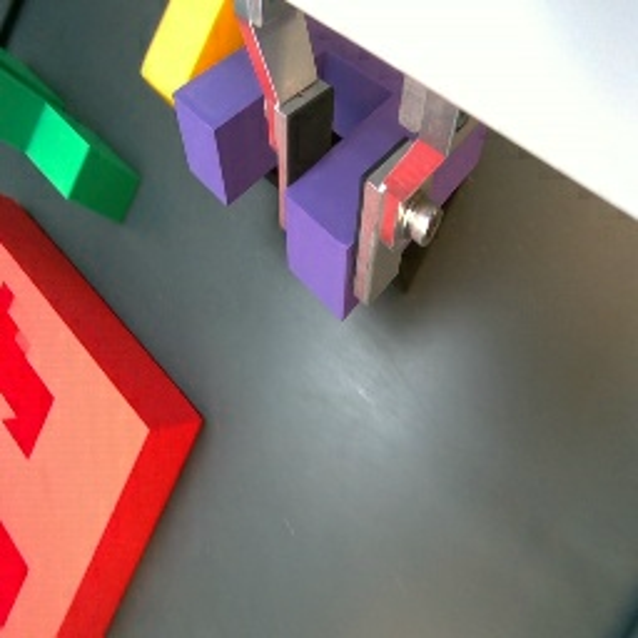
Between the surface at (98, 123) and the surface at (382, 614), which is further from where the shot was taken? Answer in JSON.
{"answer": "surface at (98, 123)"}
Estimate depth: the surface at (457, 544). [m] Round it. Answer in JSON.
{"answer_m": 0.20}
depth of the surface at (158, 138)
[m] Round it. Answer in JSON.
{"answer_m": 0.28}
How far is the surface at (85, 424) from me, looking through this camera (m)? Round it. Answer in JSON.
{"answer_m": 0.22}
am i right that the surface at (235, 250) is further from camera than the surface at (33, 228)
Answer in JSON.
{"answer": false}
how far apart the surface at (98, 123) and the surface at (158, 138)
[m] Round it. Answer in JSON.
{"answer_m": 0.06}
